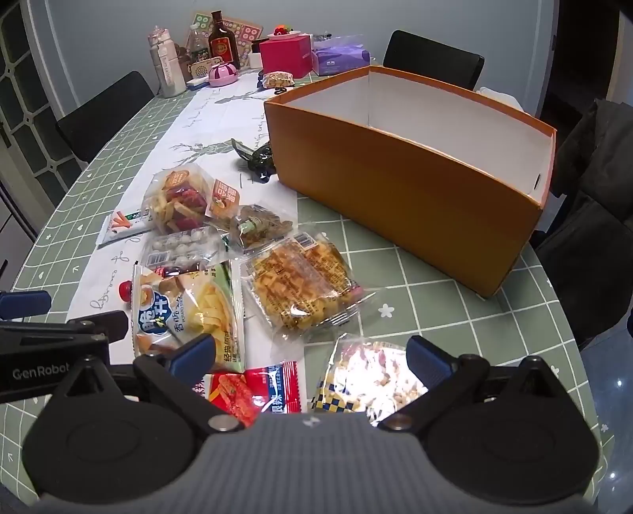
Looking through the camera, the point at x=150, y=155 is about 485 mm away.
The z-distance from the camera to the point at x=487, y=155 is 337 mm.
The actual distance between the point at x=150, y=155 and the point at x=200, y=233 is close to 322 mm.
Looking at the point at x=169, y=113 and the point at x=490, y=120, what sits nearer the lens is the point at x=490, y=120.
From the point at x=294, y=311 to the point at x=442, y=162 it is 157 mm.
